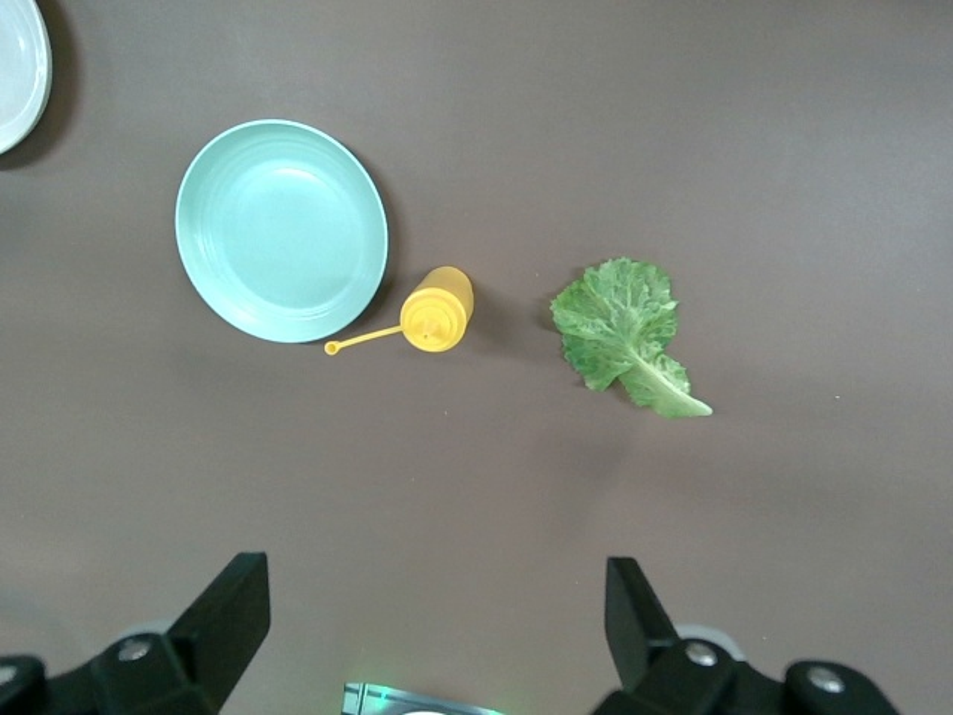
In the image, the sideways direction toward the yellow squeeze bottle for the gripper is left.
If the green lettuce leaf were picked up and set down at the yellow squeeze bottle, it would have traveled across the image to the left.
